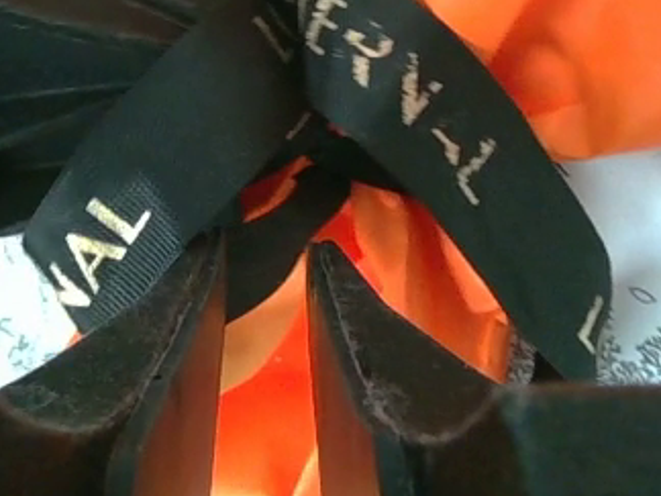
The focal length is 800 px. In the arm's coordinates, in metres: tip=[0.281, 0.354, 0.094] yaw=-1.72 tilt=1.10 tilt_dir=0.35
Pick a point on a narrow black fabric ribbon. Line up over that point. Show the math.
Narrow black fabric ribbon: at (307, 41)
Where the gripper would land: (266, 254)
Gap right in the image ≈ 0.009 m
Gap up in the image ≈ 0.039 m
Image right, in the arm's axes = (cos(yaw), sin(yaw)) = (cos(-1.72), sin(-1.72)) = (-0.149, -0.989)
Image up, in the arm's axes = (-sin(yaw), cos(yaw)) = (0.989, -0.149)
Move = gap right · image right + gap up · image up = 0.009 · (-0.149, -0.989) + 0.039 · (0.989, -0.149) = (0.037, -0.015) m
New position = tip + move = (0.281, 0.354) + (0.037, -0.015) = (0.318, 0.339) m
Length of the move = √(0.037² + (-0.015)²) = 0.040 m
Lined up before the move (within 0.02 m)? 0.040 ≥ 0.02, so no
